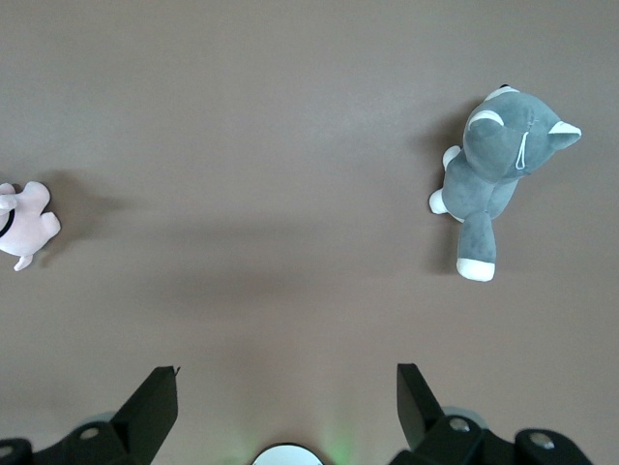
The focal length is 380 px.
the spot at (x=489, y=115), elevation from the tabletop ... 15 centimetres.
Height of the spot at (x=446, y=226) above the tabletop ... 0 centimetres.
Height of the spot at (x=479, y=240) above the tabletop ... 11 centimetres.
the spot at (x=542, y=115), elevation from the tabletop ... 14 centimetres.
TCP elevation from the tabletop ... 48 centimetres.
